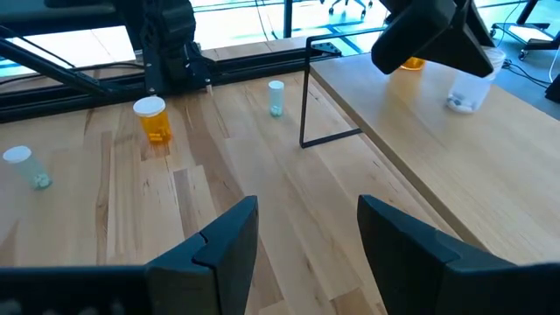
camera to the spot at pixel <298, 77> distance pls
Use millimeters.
around 625 millimeters
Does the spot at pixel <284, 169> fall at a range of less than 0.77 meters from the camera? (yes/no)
yes
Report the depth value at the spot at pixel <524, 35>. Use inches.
around 109.7 inches
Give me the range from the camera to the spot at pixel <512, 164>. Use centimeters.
around 24.0 centimeters
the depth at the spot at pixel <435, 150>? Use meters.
around 0.254 meters
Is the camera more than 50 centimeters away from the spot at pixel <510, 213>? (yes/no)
no
